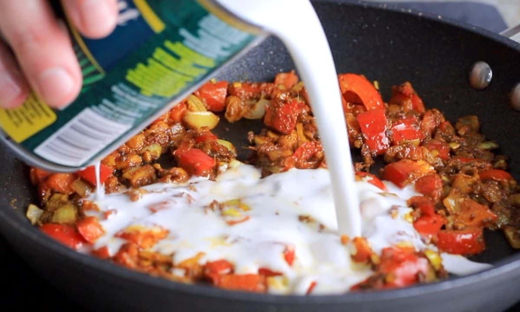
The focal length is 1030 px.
Operator: Quick one: depth of the chopped red bell pepper at (242, 282)? No need to be exact.
Robot: 46cm
